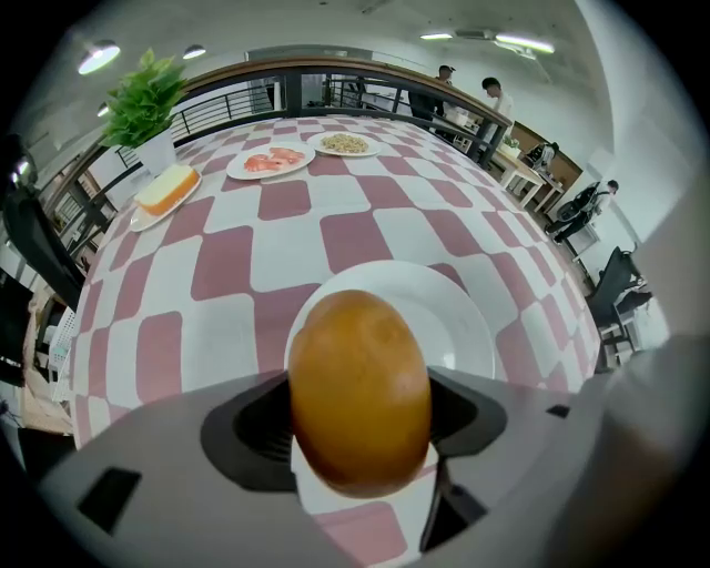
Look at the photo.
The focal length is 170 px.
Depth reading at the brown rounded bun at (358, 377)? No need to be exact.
About 7 centimetres.

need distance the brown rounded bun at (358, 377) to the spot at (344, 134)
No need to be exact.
About 43 centimetres.

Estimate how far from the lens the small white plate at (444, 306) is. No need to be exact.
About 14 centimetres.

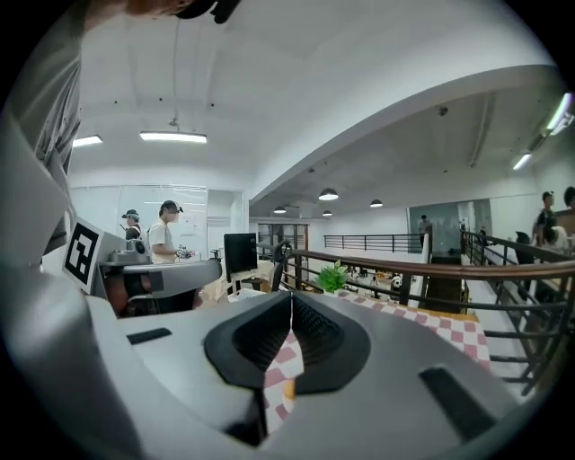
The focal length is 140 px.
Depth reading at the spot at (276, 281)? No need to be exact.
About 101 centimetres.

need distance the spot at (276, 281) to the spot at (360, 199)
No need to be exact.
About 578 centimetres.

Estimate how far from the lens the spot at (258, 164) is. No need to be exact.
About 315 centimetres.

